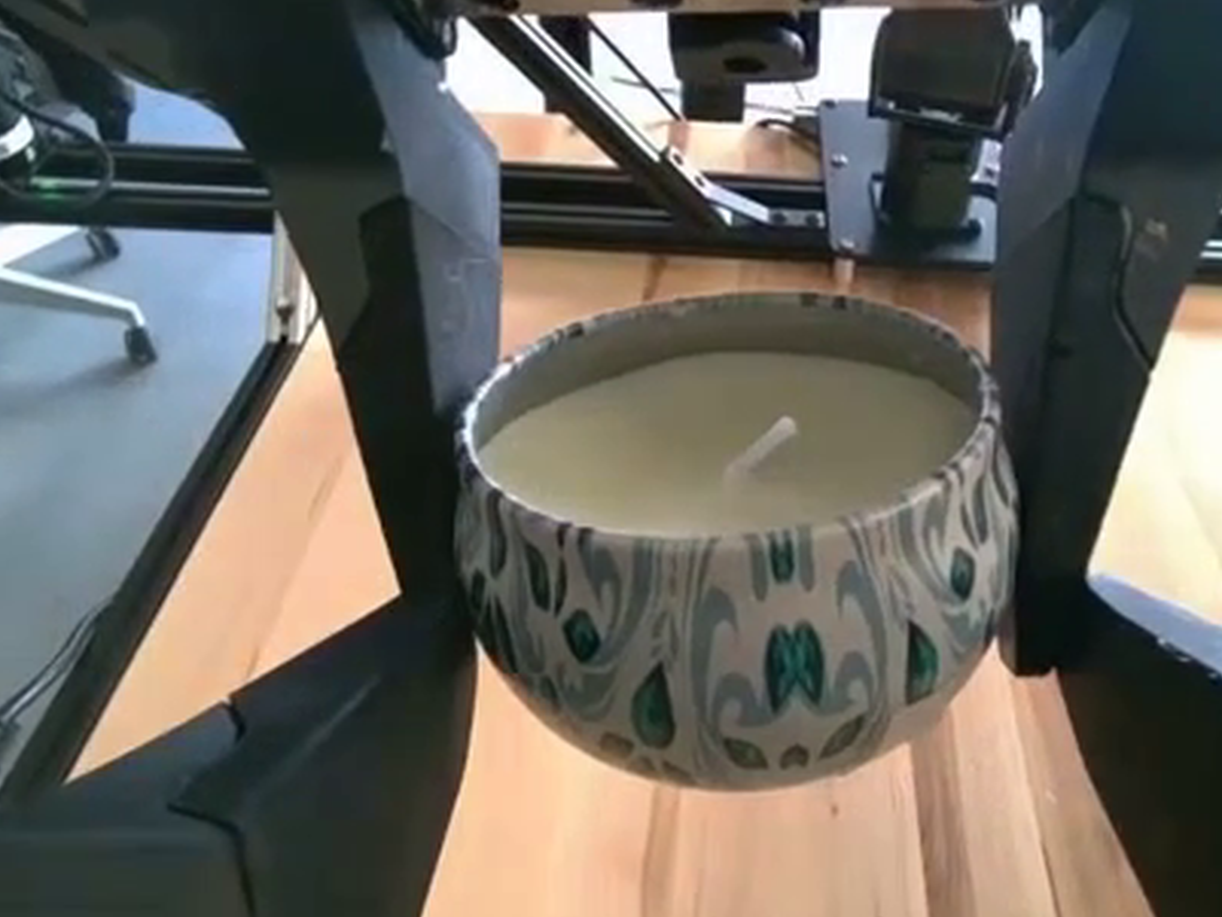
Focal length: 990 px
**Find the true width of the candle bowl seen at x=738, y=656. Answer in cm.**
Looks like 5.7 cm.

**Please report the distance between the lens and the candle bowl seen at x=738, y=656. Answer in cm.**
8.8 cm, roughly.

